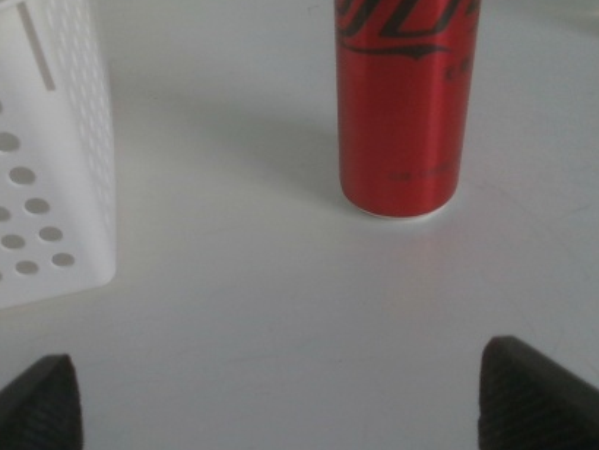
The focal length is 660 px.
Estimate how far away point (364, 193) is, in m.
0.292
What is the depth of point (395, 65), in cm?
24.1
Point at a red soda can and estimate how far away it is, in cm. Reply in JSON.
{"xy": [408, 2], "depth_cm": 22.2}
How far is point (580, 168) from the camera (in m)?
0.329
